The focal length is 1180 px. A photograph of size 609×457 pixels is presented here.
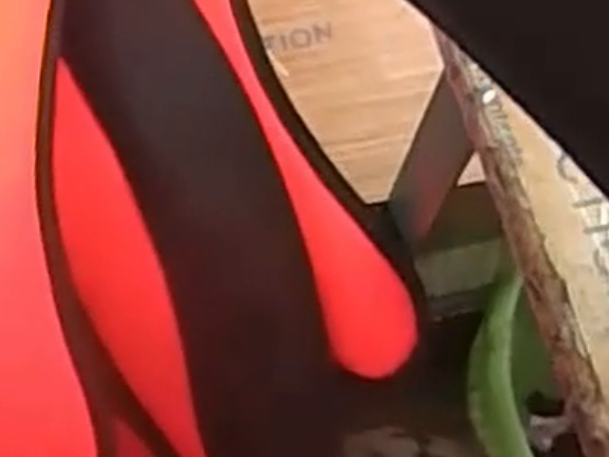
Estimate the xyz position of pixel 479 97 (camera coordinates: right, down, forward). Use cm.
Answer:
(5.4, -4.0, 36.3)

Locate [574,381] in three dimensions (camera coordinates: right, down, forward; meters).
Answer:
(0.074, 0.042, 0.330)

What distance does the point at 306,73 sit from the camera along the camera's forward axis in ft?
2.097

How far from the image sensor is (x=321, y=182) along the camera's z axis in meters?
0.574

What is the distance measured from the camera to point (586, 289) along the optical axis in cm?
33.7

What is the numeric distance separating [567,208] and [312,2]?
34.2cm

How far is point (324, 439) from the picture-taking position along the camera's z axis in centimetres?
93.5

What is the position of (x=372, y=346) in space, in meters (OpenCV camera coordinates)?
(0.033, 0.056, 0.573)

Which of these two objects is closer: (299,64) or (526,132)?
(526,132)

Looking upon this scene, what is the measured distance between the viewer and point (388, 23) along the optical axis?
0.650 m

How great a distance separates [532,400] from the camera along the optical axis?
98.5 centimetres

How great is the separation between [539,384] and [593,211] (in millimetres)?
663

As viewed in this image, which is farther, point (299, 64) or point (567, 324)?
point (299, 64)

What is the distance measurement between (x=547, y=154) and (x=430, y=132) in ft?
0.636

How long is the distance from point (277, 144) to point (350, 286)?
0.080 metres

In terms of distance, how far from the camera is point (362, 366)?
57.7 centimetres

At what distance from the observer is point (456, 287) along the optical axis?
3.148ft

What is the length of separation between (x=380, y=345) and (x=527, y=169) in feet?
0.759

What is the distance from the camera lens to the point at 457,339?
1.024 m

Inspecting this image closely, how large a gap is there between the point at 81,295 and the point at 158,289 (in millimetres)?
40
